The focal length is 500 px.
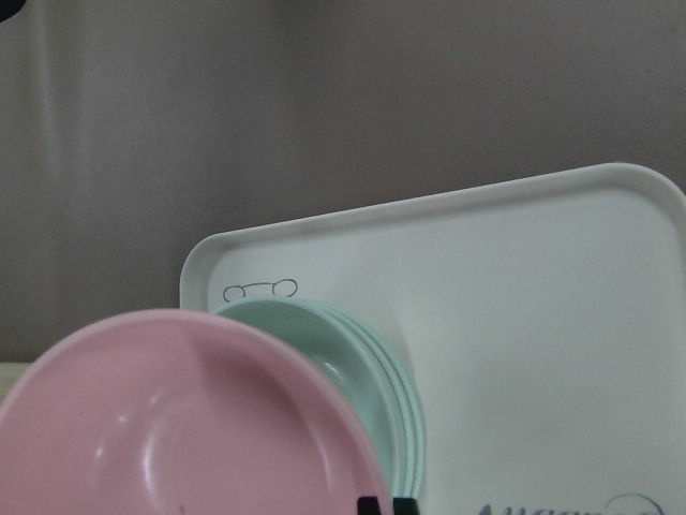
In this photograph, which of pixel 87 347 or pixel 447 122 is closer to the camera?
pixel 87 347

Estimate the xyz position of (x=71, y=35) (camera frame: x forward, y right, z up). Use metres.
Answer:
(0.463, -0.256, 0.206)

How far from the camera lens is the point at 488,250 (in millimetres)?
274

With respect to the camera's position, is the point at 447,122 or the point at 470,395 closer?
the point at 470,395

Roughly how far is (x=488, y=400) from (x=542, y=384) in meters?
0.03

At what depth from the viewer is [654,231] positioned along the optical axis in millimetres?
240

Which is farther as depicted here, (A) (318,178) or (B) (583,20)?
(A) (318,178)

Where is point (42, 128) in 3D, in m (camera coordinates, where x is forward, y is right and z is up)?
(0.465, -0.284, 0.120)

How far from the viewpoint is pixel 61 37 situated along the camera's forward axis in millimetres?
470

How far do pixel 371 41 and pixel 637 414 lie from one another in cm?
26.3

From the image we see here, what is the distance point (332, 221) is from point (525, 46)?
0.493 feet

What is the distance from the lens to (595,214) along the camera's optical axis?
0.25 meters

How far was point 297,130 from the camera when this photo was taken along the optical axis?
34.1 centimetres

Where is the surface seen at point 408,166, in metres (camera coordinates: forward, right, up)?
(0.302, 0.039, 0.054)

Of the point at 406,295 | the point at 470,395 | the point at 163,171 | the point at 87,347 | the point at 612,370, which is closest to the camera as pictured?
the point at 87,347

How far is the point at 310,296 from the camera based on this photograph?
0.32 m

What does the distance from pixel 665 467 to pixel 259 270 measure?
249 millimetres

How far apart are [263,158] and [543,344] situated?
8.60 inches

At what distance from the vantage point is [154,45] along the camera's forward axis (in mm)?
412

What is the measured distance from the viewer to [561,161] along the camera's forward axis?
0.27 meters

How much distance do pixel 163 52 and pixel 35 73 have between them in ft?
0.55

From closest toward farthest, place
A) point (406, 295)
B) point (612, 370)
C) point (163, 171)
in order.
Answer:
point (612, 370), point (406, 295), point (163, 171)

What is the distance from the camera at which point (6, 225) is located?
1.542 feet
